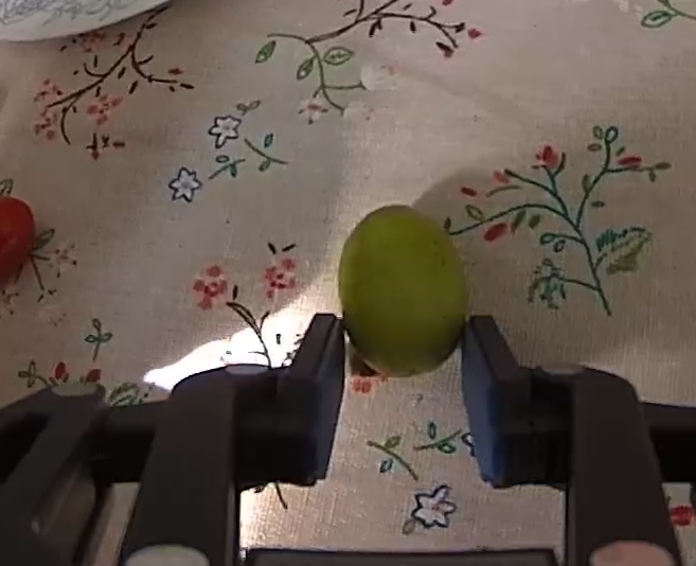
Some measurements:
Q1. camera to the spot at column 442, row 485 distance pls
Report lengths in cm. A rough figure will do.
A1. 17 cm.

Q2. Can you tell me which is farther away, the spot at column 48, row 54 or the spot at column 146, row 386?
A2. The spot at column 48, row 54.

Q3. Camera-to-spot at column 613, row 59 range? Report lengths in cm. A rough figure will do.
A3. 19 cm.

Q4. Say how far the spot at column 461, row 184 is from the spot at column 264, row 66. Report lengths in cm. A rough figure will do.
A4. 7 cm.

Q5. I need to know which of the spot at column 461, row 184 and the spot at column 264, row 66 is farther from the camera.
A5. The spot at column 264, row 66.

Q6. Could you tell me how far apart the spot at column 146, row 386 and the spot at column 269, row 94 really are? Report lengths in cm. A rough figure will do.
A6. 9 cm.

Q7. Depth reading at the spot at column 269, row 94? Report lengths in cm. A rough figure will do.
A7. 21 cm.

